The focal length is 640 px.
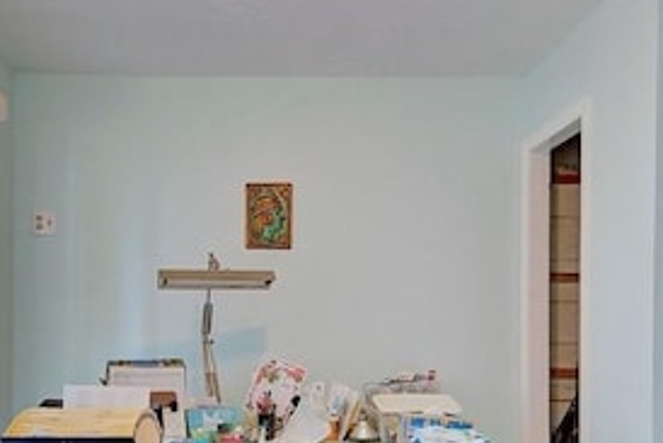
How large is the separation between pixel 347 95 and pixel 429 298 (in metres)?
1.05

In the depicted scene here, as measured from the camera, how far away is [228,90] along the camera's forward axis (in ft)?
10.3

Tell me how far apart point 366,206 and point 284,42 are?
33.4 inches

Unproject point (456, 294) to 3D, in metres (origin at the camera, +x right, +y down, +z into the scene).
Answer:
(0.58, 0.37, 3.15)

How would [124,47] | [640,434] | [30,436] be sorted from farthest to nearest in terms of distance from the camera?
[124,47]
[640,434]
[30,436]

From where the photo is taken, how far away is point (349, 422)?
8.43 feet

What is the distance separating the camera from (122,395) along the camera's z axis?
2225 mm

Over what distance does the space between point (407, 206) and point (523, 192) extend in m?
0.53

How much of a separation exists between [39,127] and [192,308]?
114 centimetres

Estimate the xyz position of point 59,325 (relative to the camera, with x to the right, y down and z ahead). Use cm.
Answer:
(-131, 50, 287)

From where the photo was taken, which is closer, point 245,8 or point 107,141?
point 245,8

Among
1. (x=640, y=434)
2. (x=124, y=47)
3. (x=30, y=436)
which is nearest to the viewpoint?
(x=30, y=436)

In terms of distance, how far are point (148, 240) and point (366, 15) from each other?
1.37 metres

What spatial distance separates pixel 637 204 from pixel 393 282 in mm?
1138

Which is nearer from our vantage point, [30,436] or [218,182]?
[30,436]

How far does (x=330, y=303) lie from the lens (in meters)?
3.07

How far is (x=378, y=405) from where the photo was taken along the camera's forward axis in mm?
2558

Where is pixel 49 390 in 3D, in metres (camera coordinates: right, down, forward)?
(-1.35, 0.80, 2.80)

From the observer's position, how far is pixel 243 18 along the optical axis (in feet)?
8.49

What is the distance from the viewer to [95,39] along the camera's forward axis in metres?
2.72

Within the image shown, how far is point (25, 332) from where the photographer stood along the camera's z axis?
2.84m

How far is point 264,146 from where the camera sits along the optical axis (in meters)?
3.14

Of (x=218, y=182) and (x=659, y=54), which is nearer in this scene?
(x=659, y=54)
